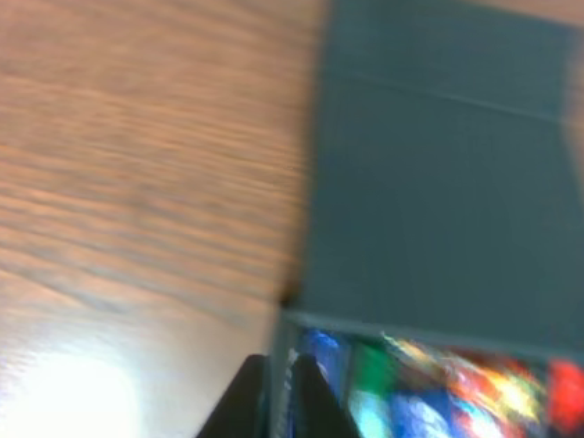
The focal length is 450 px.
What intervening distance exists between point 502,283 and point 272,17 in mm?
230

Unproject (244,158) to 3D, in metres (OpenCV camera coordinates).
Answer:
(-0.033, -0.041, 0.307)

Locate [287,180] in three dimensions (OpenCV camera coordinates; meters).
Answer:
(-0.003, -0.026, 0.311)

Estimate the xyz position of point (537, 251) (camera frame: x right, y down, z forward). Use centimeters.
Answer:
(15.1, 2.0, 28.1)

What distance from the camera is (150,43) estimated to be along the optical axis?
300 millimetres

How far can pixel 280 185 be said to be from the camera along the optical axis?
31.0 centimetres

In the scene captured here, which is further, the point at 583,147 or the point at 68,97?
the point at 583,147

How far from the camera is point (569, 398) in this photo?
0.929 ft

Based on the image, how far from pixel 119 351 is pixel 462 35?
1.077 feet

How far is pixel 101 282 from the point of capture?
28.8cm

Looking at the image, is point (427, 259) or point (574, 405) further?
point (574, 405)

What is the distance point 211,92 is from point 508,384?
261 mm

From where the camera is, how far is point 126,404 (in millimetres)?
287

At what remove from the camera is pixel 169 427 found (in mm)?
291

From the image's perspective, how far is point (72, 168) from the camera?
0.288m

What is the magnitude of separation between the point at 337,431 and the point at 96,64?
0.300 metres

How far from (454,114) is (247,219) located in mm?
164

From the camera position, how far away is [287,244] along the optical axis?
309mm

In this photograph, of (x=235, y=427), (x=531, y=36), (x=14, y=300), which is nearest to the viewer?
(x=235, y=427)

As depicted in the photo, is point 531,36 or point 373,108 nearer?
point 373,108

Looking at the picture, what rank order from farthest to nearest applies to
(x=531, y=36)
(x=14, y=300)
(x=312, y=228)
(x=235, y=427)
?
(x=531, y=36) > (x=14, y=300) > (x=312, y=228) > (x=235, y=427)

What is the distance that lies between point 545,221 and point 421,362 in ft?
0.403

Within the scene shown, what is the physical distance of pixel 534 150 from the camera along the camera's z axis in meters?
0.324
